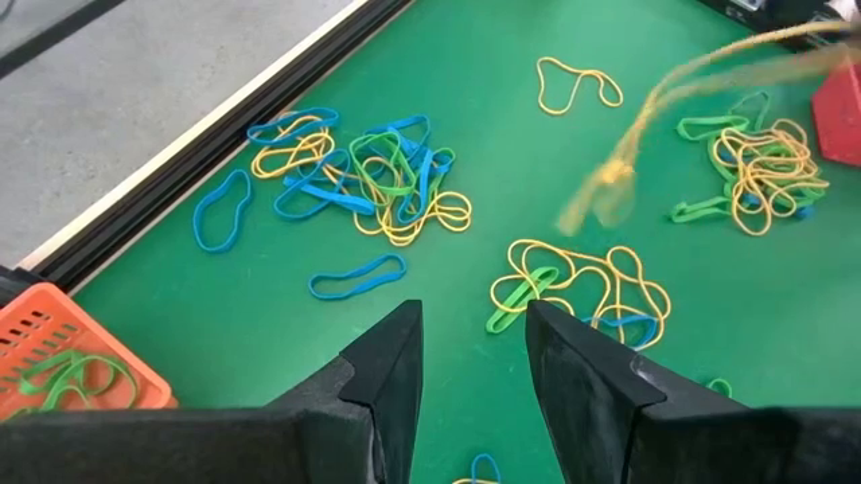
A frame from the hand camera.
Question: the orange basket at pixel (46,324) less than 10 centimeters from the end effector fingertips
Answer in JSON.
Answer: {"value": false}

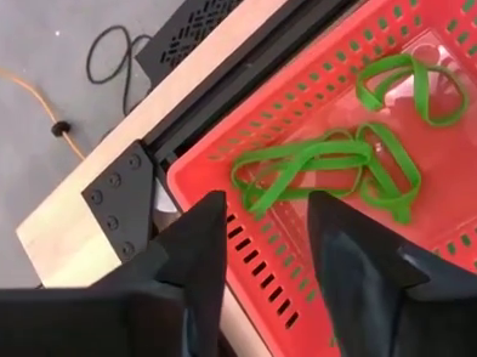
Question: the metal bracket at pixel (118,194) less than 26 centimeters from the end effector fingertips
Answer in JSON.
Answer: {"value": true}

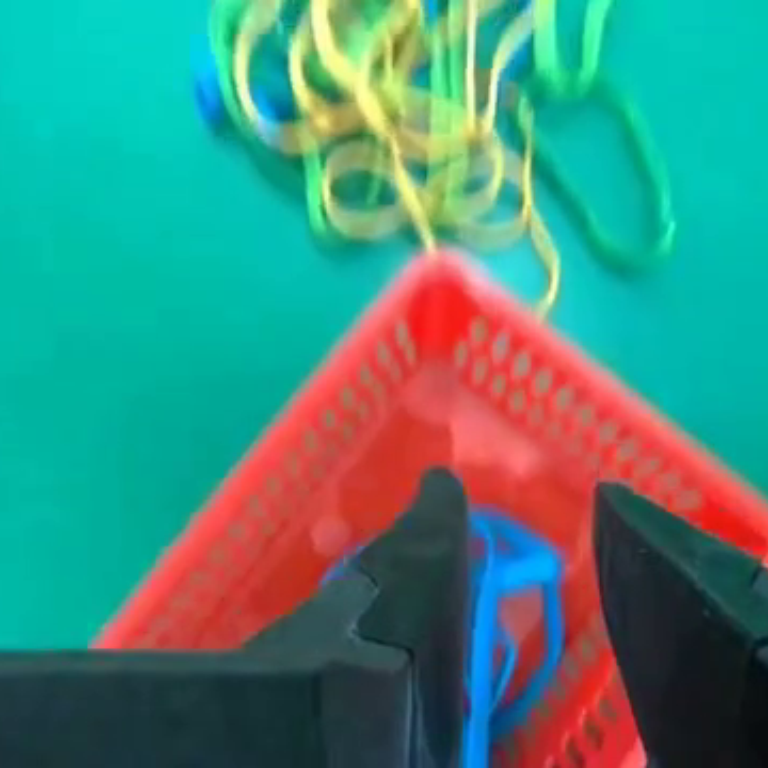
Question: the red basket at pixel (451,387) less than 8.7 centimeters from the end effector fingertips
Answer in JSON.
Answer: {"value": false}

